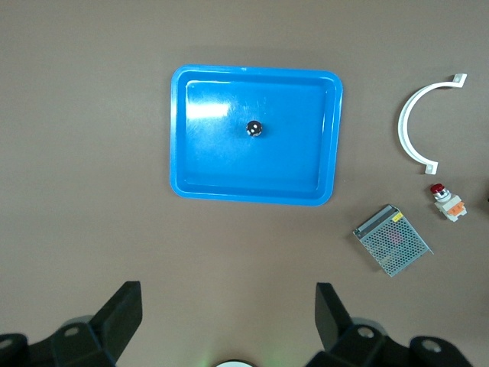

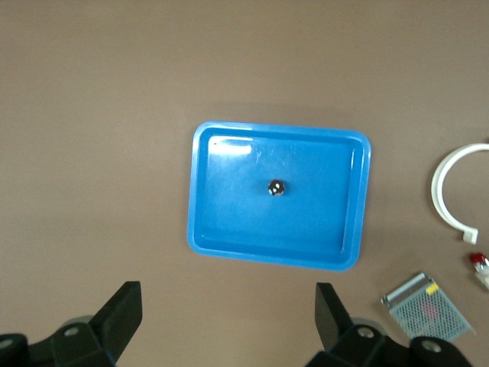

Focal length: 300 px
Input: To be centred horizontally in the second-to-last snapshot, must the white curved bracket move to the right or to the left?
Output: Left
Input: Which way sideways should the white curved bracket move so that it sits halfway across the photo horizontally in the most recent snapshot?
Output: Left
